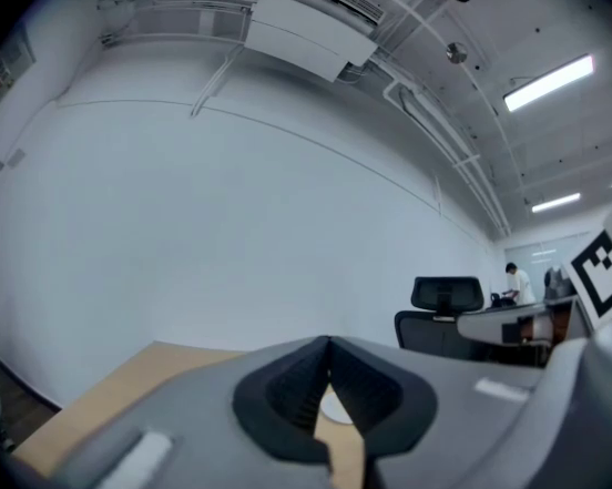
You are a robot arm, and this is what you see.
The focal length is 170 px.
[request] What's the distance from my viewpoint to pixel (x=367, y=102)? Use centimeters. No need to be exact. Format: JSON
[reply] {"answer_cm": 173}
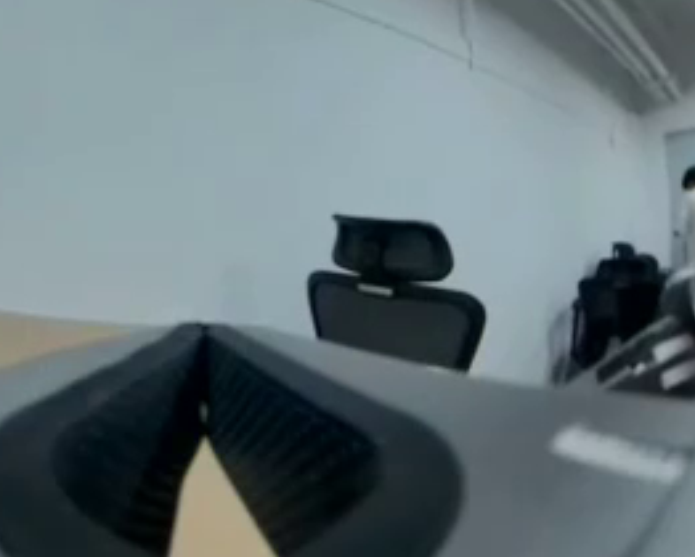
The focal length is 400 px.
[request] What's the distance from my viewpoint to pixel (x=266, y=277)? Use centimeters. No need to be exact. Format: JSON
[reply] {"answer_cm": 152}
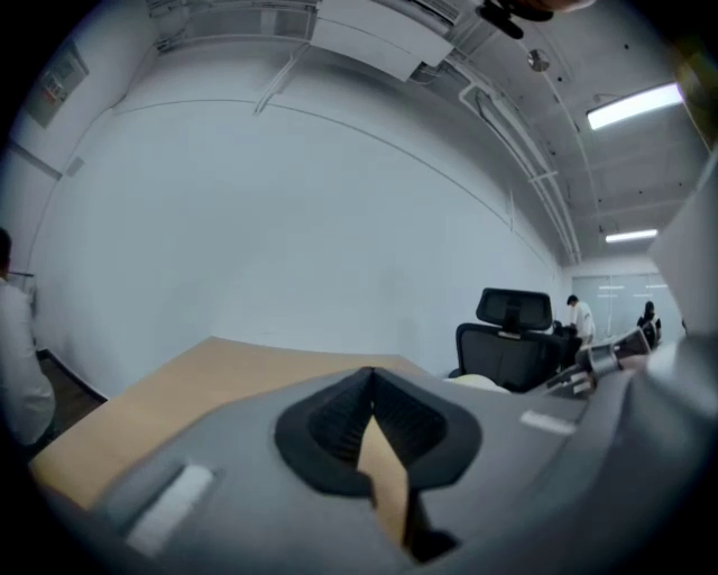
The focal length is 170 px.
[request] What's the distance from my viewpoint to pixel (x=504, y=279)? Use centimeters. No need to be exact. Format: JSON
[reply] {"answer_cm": 149}
